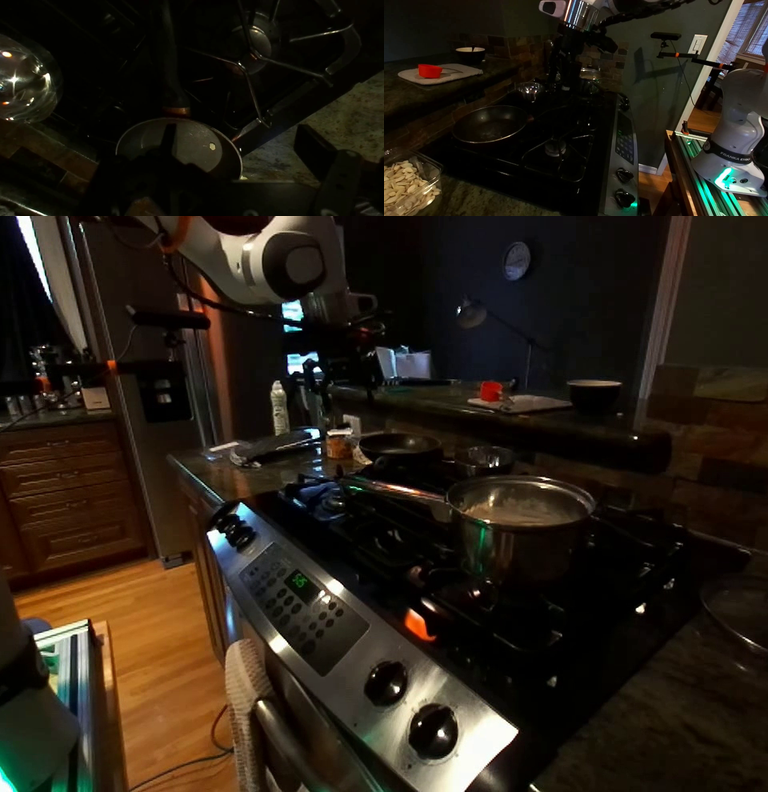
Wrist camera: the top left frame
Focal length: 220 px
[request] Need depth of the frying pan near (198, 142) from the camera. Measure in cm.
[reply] That's 36.5 centimetres.
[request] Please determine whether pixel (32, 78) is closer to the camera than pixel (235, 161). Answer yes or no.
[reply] Yes
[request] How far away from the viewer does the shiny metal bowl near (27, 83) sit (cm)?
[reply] The shiny metal bowl near (27, 83) sits about 28.3 centimetres away.
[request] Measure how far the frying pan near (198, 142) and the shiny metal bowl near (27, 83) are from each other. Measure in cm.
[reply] The distance is about 25.1 centimetres.
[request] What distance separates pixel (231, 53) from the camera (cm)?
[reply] I'd estimate 30.9 centimetres.
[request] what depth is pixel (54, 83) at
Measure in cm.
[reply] Around 27.0 centimetres.
